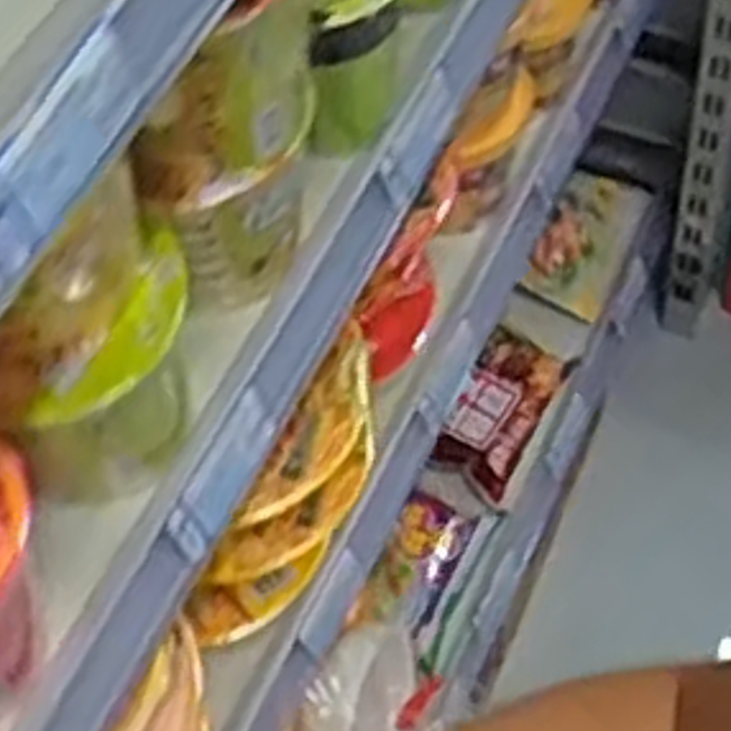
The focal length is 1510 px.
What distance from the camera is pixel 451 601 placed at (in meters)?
1.442

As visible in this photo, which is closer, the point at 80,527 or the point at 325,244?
the point at 80,527

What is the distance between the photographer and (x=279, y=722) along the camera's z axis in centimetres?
107.1

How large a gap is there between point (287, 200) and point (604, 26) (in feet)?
2.090

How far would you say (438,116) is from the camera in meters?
0.967

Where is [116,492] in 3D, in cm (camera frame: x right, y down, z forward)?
(-12.5, 6.4, 78.2)

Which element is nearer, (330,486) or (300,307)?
(300,307)

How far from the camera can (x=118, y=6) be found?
0.567m

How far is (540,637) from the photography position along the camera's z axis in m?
2.050

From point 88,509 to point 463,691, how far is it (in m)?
0.564

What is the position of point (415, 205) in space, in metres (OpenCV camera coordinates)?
(0.033, -0.104, 0.992)

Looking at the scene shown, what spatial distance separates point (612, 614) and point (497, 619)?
0.632 m

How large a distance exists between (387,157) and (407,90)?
0.141ft

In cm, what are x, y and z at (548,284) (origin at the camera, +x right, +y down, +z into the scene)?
(19.7, -8.7, 161.9)

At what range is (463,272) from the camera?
4.090 ft

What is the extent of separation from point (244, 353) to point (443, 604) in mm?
655

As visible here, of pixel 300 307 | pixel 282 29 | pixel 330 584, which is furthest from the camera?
pixel 330 584

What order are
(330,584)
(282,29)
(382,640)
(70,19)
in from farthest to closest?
(382,640) > (330,584) > (282,29) > (70,19)

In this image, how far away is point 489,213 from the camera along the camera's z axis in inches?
49.51

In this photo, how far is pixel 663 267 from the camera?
1757mm

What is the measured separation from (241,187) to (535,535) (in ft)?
2.601

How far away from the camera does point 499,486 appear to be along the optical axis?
1.496 metres

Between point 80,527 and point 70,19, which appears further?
point 80,527
